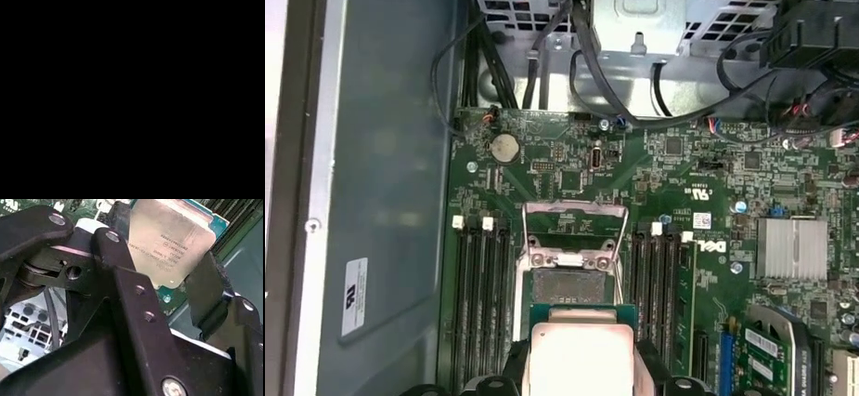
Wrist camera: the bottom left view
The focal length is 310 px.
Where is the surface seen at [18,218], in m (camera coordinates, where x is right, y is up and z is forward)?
(-0.034, 0.024, 0.093)

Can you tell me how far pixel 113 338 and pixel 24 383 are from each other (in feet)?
0.08

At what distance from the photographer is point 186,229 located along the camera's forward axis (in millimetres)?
141

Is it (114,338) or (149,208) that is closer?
(114,338)

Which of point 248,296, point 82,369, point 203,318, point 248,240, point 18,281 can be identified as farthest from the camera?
point 248,240

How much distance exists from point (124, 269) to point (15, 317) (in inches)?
10.54

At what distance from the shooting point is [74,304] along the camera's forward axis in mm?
108

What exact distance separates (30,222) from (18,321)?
0.836ft

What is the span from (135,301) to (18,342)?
0.641ft

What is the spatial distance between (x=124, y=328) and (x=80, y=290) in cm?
3.9

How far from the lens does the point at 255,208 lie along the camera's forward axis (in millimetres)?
244

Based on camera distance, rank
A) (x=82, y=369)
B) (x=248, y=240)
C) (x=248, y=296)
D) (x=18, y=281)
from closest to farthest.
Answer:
(x=82, y=369) < (x=18, y=281) < (x=248, y=296) < (x=248, y=240)

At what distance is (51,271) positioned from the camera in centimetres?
10.5

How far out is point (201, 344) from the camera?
3.70 inches

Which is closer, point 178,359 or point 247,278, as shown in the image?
point 178,359

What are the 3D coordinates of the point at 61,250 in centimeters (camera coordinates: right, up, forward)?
(-2.2, 1.5, 9.8)

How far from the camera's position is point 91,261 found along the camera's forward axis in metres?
0.10

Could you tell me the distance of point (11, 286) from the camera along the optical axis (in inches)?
3.84

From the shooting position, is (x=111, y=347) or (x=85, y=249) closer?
(x=111, y=347)

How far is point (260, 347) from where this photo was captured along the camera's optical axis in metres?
0.10

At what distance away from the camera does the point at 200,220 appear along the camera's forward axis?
14.1cm

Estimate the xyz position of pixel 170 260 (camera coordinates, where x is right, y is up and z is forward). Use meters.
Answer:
(0.019, 0.018, 0.151)

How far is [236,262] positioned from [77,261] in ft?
0.64
